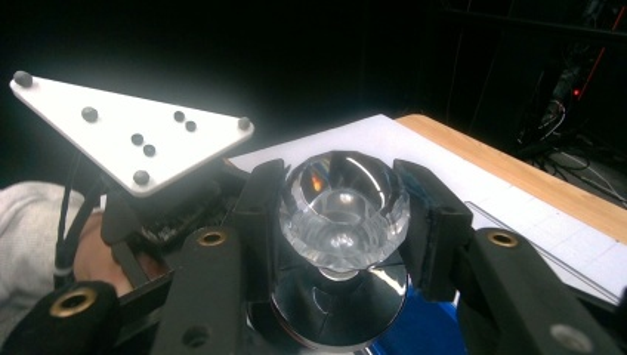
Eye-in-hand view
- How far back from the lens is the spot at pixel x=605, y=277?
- about 12.1 inches
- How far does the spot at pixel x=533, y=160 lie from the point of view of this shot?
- about 65.5 inches
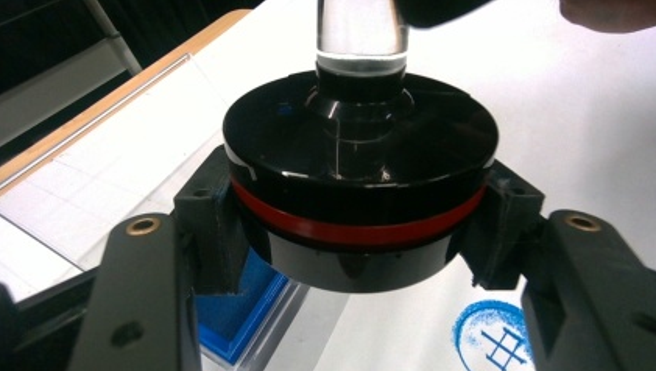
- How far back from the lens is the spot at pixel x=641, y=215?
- about 7.5 inches
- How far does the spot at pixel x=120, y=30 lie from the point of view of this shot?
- about 59.1 inches
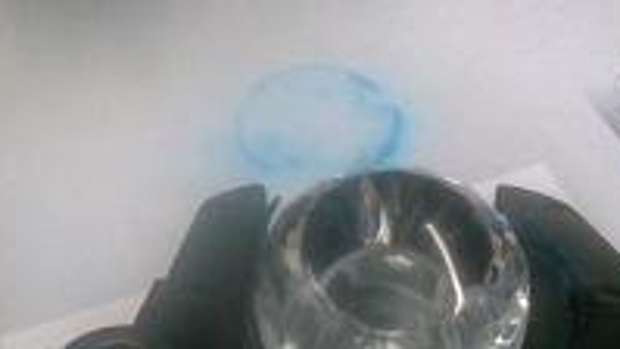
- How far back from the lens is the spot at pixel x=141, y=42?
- about 8.9 inches
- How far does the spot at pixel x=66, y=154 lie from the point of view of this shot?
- about 7.7 inches
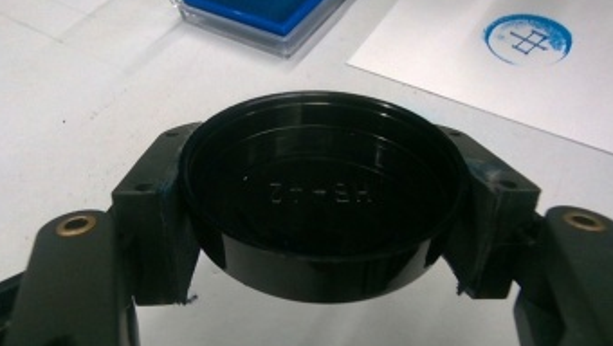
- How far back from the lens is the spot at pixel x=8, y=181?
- about 7.7 inches
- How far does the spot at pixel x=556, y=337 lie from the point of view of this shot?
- about 2.6 inches
